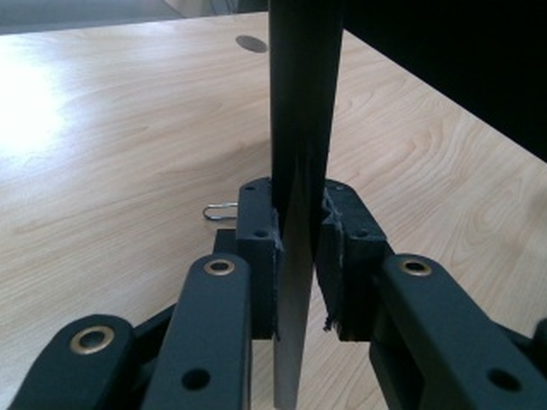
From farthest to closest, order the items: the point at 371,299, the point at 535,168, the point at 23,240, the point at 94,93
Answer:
the point at 535,168
the point at 94,93
the point at 23,240
the point at 371,299

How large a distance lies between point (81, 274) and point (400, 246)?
0.27 m

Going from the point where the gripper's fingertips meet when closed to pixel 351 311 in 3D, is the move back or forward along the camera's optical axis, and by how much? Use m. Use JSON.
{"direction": "back", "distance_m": 0.027}

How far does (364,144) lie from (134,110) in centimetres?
26.3

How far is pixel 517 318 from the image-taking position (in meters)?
0.34

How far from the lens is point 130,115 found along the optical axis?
13.87 inches

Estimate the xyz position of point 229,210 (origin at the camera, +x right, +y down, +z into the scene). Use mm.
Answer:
(-37, 5, 312)

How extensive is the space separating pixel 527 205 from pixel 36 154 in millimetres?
539

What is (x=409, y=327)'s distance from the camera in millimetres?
63

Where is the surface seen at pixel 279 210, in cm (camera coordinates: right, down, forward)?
(0.1, 0.1, 9.4)

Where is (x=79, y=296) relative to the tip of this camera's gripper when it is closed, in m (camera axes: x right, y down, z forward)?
(-0.126, 0.055, 0.114)

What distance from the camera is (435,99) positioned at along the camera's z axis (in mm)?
604

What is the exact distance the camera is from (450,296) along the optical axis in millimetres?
67

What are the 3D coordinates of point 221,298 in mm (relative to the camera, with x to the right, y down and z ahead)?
(-9, 16, 65)

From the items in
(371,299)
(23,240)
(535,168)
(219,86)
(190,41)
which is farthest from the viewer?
(535,168)

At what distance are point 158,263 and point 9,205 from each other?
111 millimetres

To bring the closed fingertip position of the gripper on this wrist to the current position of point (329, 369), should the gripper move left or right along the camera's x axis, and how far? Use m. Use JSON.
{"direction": "right", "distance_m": 0.032}

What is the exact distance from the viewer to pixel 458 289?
69 millimetres

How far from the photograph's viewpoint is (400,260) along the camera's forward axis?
0.08 metres

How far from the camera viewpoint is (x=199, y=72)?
1.450 feet

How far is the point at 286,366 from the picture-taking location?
13.4 cm

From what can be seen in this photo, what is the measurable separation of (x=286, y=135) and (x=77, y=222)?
0.23 m

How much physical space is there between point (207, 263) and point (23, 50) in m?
0.42

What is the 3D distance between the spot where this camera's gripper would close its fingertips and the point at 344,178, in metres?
0.29

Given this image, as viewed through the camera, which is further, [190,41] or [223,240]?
[190,41]

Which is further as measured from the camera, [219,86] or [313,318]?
[219,86]
